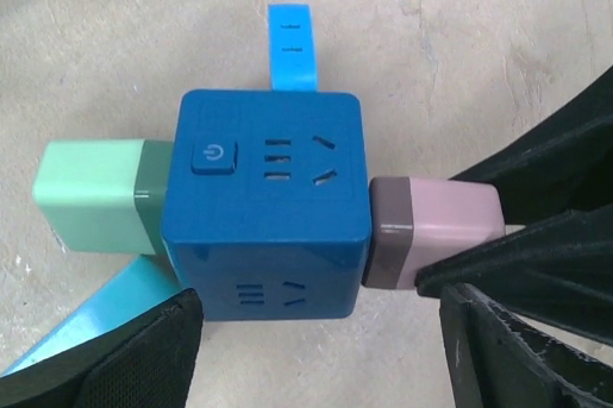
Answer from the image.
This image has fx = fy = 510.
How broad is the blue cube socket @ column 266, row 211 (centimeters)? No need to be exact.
6 cm
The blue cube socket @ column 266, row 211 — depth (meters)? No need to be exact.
0.14 m
